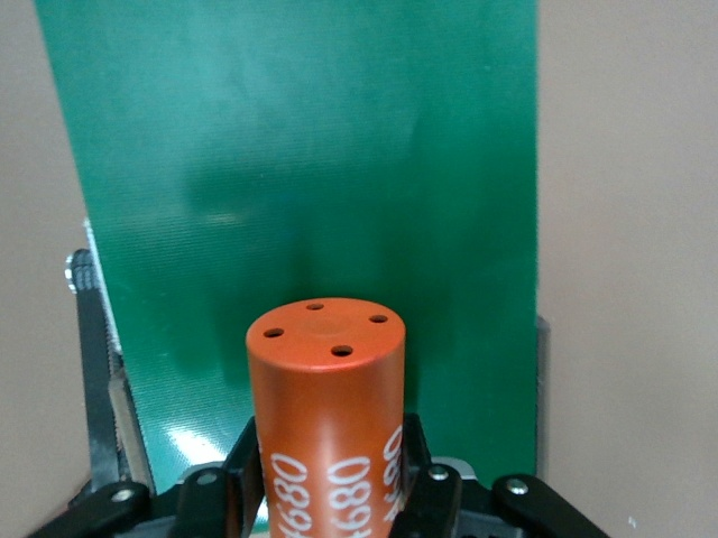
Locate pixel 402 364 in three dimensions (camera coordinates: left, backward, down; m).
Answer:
(-0.011, -0.123, 0.026)

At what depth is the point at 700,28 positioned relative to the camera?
216 mm

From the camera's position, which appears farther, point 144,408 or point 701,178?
point 701,178

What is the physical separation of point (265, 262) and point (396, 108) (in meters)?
0.067

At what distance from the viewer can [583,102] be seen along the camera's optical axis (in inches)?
8.55

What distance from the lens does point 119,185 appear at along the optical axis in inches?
5.38

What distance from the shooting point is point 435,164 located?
0.146 m

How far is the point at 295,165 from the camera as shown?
142 millimetres

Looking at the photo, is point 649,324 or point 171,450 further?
point 649,324

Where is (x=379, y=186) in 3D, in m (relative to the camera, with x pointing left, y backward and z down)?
(-0.006, -0.146, -0.029)

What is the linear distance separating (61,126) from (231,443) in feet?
0.522

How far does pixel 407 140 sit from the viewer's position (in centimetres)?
14.3

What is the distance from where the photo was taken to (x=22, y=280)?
0.673 ft

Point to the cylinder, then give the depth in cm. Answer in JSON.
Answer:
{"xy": [325, 404], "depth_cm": 10.9}

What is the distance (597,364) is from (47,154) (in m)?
0.304

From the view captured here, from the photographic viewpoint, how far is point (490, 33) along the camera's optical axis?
0.138 meters

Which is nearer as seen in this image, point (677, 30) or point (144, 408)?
point (144, 408)

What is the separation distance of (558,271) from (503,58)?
13.2cm
